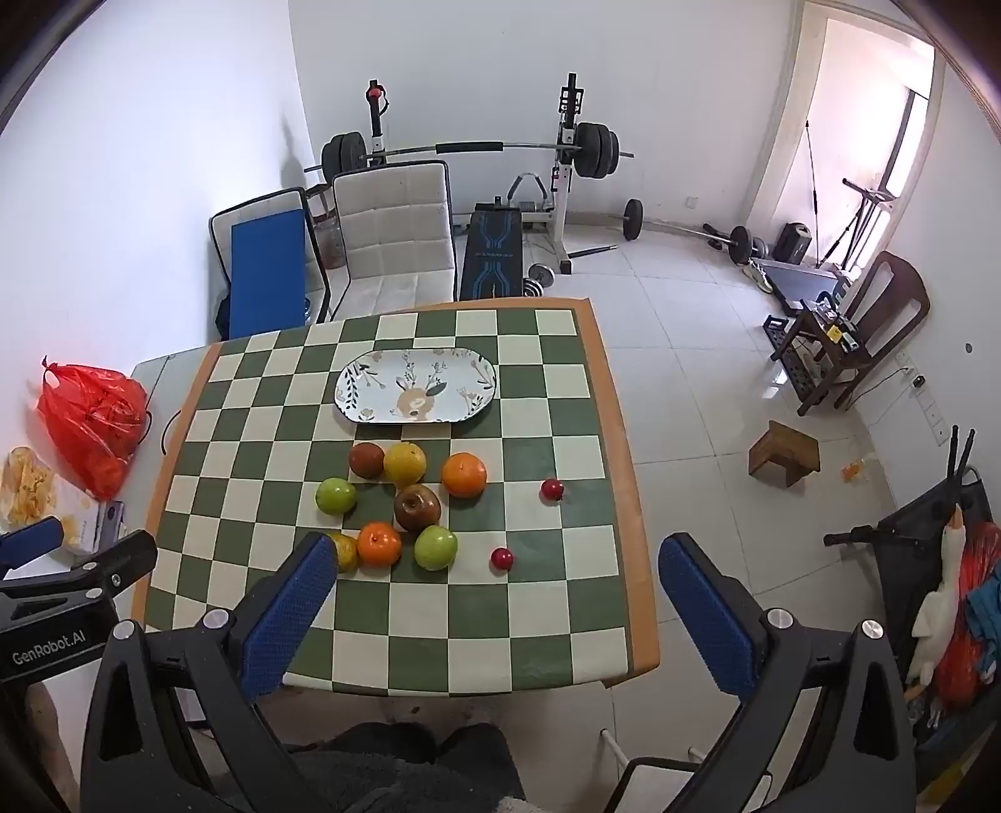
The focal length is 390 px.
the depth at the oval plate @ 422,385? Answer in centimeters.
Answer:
66.5 centimeters
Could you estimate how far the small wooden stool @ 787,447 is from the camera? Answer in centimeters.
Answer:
120.9 centimeters
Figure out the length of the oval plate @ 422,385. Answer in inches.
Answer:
11.2 inches
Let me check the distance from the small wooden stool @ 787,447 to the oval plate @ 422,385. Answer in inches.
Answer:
55.0 inches
